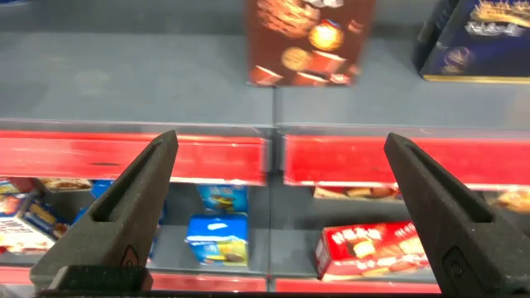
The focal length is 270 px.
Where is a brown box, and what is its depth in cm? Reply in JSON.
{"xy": [305, 42], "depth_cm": 21.4}
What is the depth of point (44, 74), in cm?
26.2
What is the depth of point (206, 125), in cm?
21.8
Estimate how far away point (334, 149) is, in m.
0.214
